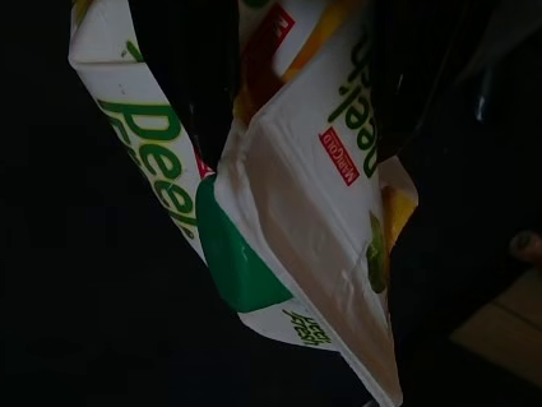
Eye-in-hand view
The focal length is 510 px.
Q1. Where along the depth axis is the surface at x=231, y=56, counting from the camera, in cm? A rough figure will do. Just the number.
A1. 8

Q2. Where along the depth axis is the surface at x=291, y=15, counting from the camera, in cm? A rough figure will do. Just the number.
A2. 10

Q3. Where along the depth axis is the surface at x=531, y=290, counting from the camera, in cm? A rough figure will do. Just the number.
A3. 69

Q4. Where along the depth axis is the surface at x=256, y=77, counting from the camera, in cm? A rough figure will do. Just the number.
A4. 9

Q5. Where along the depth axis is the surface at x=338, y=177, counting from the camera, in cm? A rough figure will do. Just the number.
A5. 10

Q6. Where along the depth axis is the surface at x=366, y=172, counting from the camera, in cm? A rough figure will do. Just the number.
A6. 11

